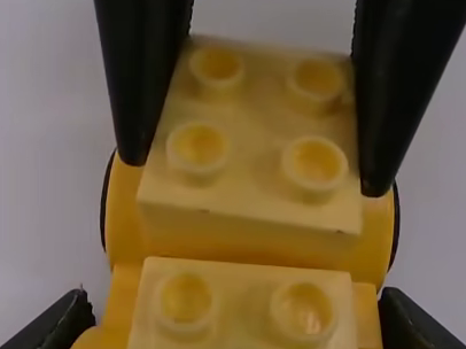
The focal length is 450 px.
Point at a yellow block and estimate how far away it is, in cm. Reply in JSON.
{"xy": [235, 344], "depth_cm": 5.7}
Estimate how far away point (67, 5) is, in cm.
17.0
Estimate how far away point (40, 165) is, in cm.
12.6
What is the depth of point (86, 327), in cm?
8.4
